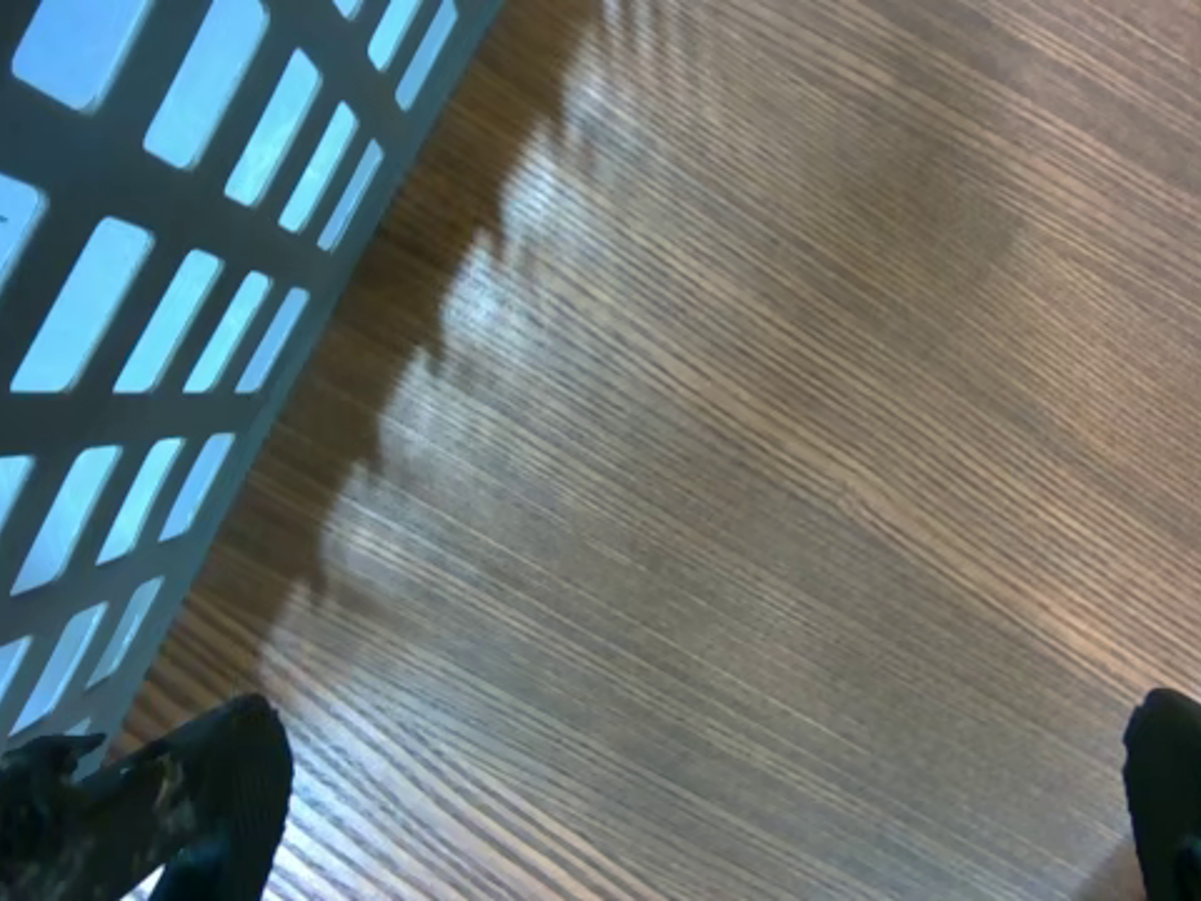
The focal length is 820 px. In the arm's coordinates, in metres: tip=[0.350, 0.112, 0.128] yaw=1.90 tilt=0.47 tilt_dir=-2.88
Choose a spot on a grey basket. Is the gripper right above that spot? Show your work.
Grey basket: at (136, 226)
Where the gripper would land: (692, 576)
Gap right in the picture ≈ -0.094 m
Gap up in the picture ≈ 0.071 m
Picture right, in the arm's axes = (cos(yaw), sin(yaw)) = (cos(1.90), sin(1.90)) = (-0.323, 0.946)
Picture up, in the arm's axes = (-sin(yaw), cos(yaw)) = (-0.946, -0.323)
Move = gap right × picture right + gap up × picture up = -0.094 × (-0.323, 0.946) + 0.071 × (-0.946, -0.323) = (-0.037, -0.112) m
New position = tip + move = (0.350, 0.112) + (-0.037, -0.112) = (0.313, 0.000) m
Distance to move = √((-0.037)² + (-0.112)²) = 0.118 m
Lined up (within 0.02 m)? 0.118 ≥ 0.02, so no
